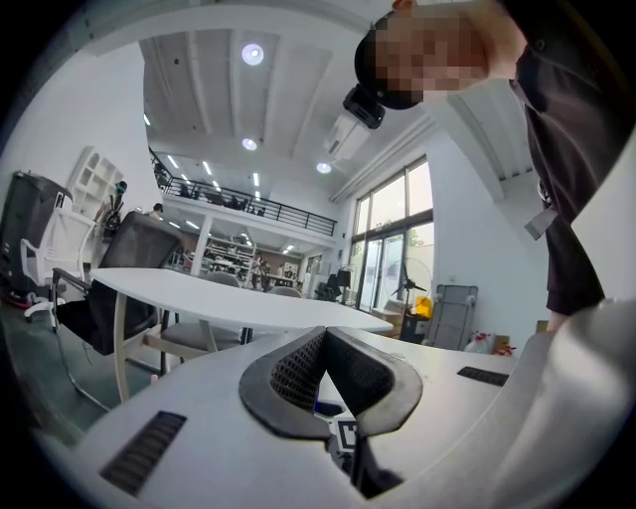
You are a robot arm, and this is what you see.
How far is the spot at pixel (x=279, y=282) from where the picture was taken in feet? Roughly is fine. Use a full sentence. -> The z-distance from the camera to the spot at pixel (x=279, y=282) is 18 ft.
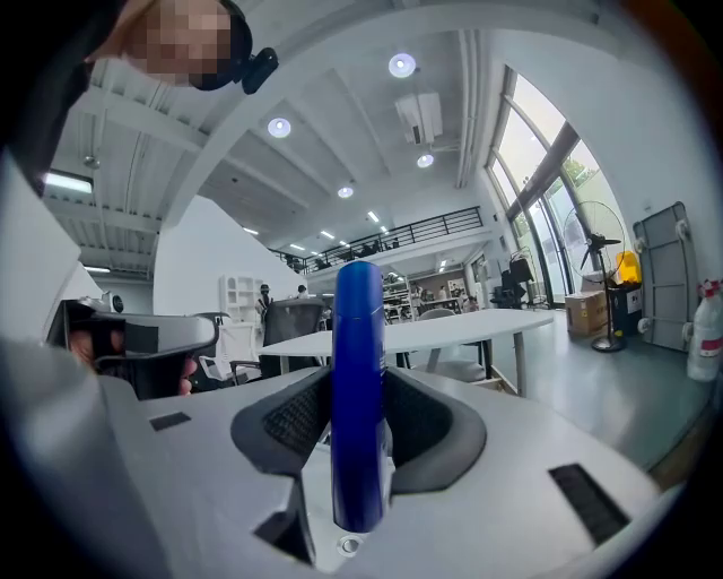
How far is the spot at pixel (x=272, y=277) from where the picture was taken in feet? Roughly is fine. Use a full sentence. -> The z-distance from the camera to the spot at pixel (x=272, y=277) is 14 ft.
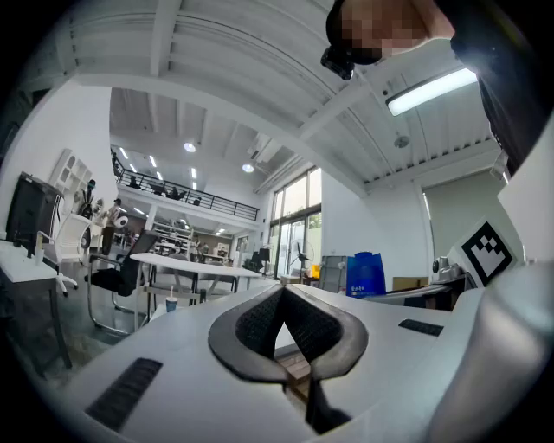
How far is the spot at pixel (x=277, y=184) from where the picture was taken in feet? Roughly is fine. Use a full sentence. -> The z-distance from the camera to the spot at pixel (x=277, y=184) is 20 ft.
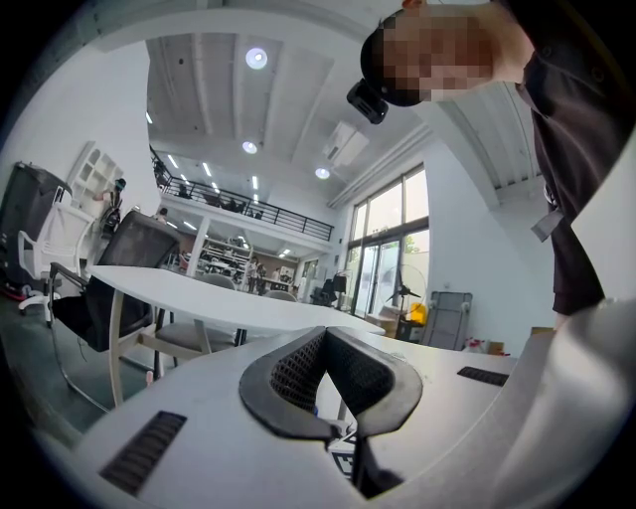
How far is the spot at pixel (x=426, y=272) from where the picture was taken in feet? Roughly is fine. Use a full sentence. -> The z-distance from the camera to the spot at pixel (x=426, y=272) is 8 ft.
